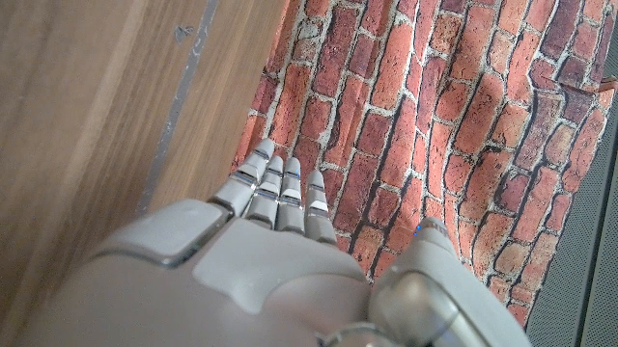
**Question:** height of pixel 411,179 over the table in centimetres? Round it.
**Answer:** Its height is 40 cm.

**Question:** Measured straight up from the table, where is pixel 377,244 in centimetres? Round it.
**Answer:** Its height is 39 cm.

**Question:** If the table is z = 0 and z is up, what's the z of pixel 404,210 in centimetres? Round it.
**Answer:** It's 41 cm up.

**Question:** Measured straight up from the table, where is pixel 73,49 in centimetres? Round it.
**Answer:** It's 0 cm up.

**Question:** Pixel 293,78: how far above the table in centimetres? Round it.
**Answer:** It's 7 cm up.

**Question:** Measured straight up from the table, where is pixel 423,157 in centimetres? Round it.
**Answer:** It's 43 cm up.

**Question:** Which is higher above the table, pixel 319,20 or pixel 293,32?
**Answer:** It's pixel 319,20.

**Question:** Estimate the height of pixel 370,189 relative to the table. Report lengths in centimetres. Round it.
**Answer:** Its height is 32 cm.

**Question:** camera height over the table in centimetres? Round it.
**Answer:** It's 13 cm up.

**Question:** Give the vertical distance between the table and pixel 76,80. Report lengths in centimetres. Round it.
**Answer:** It's 0 cm up.

